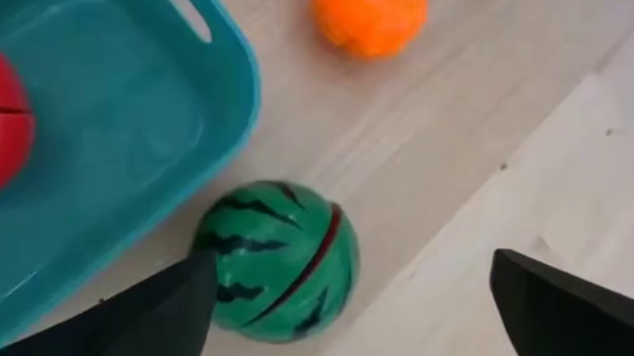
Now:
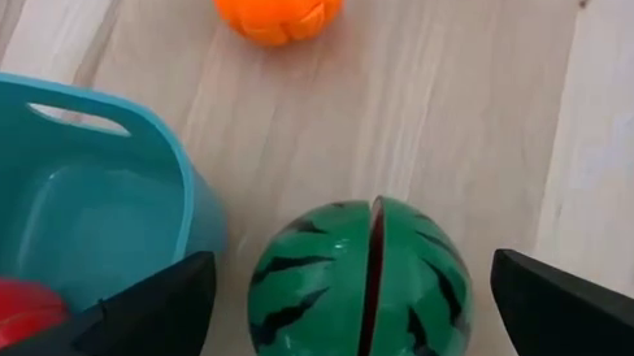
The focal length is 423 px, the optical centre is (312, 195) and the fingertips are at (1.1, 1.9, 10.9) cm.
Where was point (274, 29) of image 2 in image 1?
[344, 35]
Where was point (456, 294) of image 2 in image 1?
[349, 291]
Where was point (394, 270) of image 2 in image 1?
[328, 257]
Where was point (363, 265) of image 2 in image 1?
[316, 244]
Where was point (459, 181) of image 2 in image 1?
[372, 219]
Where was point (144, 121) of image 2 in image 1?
[239, 47]
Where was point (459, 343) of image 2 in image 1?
[329, 319]
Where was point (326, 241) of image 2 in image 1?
[301, 212]
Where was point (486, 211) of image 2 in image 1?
[373, 248]
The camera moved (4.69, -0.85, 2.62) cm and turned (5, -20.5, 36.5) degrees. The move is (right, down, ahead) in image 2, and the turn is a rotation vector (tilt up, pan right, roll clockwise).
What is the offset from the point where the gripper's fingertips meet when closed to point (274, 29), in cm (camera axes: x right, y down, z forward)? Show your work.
Match in image 1: (344, 35)
Lens distortion: small
Corrected for the turn = (344, 35) rotated by (-5, 20.5, -36.5) degrees = (396, 33)
Disparity in x = 396 - 274 = 122 px
Pixels from centre = 396 - 312 = 84 px
Depth = (focal length * move right - pixels from centre * move ahead) / disparity = (423 * 4.69 - 84 * 2.62) / 122 = (1983.87 - 220.08) / 122 = 1763.79 / 122 = 14.5 cm
Right of the camera = (x - centre x) * depth / focal length = (274 - 312) * 14.5 / 423 = -1.3 cm
Down from the camera = (y - centre y) * depth / focal length = (29 - 195) * 14.5 / 423 = -5.7 cm
From the fingertips = (right, down, depth) - fingertips = (-1.3, -5.7, 14.5) - (1.1, 1.9, 10.9) = (-2.4, -7.6, 3.6) cm
If I closed now, would that point be between the fingertips? no
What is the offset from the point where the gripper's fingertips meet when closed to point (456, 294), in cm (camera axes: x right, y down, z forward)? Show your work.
Match in image 1: (349, 291)
Lens distortion: small
Corrected for the turn = (349, 291) rotated by (-5, 20.5, -36.5) degrees = (579, 244)
Disparity in x = 579 - 456 = 123 px
Pixels from centre = 579 - 312 = 267 px
Depth = (focal length * move right - pixels from centre * move ahead) / disparity = (423 * 4.69 - 267 * 2.62) / 123 = (1983.87 - 699.54) / 123 = 1284.33 / 123 = 10.4 cm
Right of the camera = (x - centre x) * depth / focal length = (456 - 312) * 10.4 / 423 = 3.5 cm
Down from the camera = (y - centre y) * depth / focal length = (294 - 195) * 10.4 / 423 = 2.4 cm
From the fingertips = (right, down, depth) - fingertips = (3.5, 2.4, 10.4) - (1.1, 1.9, 10.9) = (2.4, 0.5, -0.5) cm
If I closed now, would that point be between the fingertips? maybe
